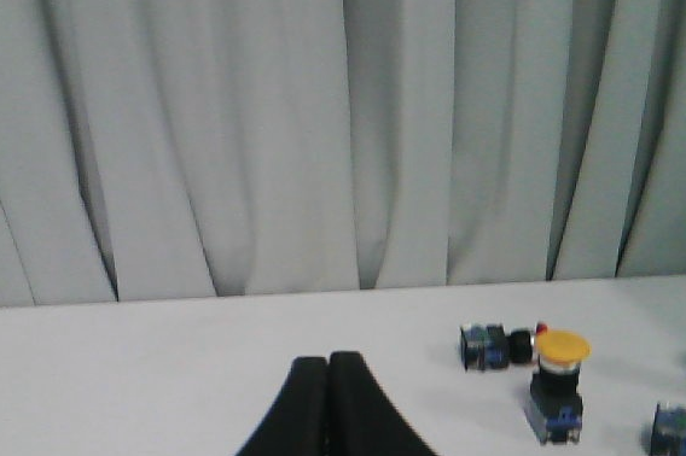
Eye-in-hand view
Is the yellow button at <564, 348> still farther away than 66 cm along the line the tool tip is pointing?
No.
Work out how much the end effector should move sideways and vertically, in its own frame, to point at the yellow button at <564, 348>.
To center the yellow button at <564, 348> on the tool axis, the gripper moves 0.157 m to the right and 0.127 m down.
